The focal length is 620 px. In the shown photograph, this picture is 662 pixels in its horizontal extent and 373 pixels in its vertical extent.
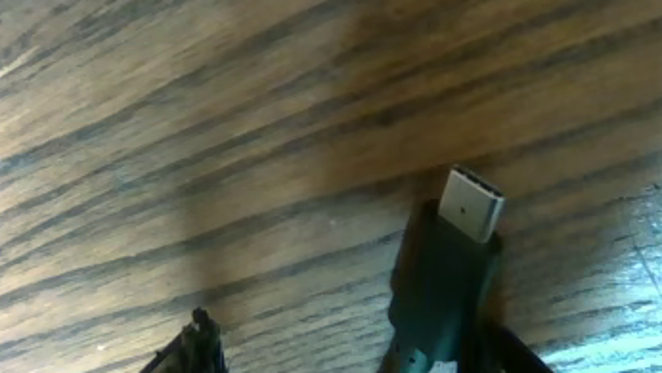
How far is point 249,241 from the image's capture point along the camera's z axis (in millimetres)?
98

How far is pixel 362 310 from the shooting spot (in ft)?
0.326

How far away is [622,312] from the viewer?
0.293ft

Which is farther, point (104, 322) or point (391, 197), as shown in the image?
point (104, 322)

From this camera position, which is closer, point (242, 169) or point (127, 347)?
point (242, 169)

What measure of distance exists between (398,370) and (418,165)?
0.118 feet

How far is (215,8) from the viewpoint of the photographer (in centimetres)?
8.1

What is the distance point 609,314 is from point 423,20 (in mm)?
51

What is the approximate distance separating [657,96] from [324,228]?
0.049m

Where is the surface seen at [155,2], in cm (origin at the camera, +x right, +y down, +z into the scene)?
(-2.3, -2.5, 8.2)

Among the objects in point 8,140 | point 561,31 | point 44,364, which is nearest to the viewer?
point 561,31

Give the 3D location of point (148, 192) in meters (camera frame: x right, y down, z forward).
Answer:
(-0.028, 0.001, 0.098)

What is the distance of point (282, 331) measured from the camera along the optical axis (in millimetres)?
105

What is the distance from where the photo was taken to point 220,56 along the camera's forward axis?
84 millimetres

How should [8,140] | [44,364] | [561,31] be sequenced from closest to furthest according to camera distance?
[561,31] < [8,140] < [44,364]

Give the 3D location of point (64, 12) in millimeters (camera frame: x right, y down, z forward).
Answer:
(-37, -24, 86)

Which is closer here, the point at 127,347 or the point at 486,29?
the point at 486,29

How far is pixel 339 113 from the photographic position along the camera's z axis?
0.276ft

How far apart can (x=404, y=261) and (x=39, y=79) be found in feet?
0.197

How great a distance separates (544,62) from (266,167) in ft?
0.135

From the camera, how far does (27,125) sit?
97 mm

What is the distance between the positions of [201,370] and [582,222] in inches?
2.12

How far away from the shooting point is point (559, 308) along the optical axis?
92 mm
